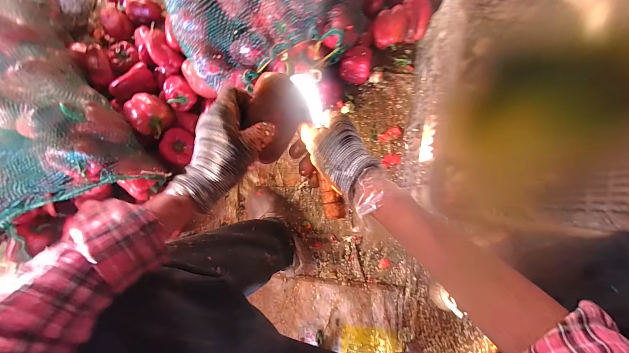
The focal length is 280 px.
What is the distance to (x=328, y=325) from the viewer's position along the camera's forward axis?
736 millimetres

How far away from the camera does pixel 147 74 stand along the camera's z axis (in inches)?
30.96

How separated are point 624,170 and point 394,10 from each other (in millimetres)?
600

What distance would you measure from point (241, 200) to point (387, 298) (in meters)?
0.485

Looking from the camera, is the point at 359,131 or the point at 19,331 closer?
the point at 19,331

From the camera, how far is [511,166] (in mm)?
726

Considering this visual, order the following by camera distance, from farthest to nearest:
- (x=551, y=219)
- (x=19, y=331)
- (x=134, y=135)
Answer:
(x=134, y=135)
(x=551, y=219)
(x=19, y=331)

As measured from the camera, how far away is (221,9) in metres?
0.600

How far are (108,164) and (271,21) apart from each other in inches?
19.84

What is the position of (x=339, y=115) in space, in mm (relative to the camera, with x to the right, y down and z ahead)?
(27, -67, 303)

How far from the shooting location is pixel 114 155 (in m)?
0.667

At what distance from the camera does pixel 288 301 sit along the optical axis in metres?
0.757

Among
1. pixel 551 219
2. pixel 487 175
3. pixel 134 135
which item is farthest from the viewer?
pixel 487 175

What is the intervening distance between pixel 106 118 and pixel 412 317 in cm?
92.5

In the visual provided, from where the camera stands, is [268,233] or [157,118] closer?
[268,233]

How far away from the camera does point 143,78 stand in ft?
2.550

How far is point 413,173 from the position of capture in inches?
24.99

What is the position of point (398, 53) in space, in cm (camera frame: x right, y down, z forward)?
(24.7, -35.9, 80.7)

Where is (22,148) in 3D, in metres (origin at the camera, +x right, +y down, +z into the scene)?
(-0.631, -0.061, 0.598)

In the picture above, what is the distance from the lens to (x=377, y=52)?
31.59 inches

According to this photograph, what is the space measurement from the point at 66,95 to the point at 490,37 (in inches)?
41.79

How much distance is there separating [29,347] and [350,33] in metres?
0.695
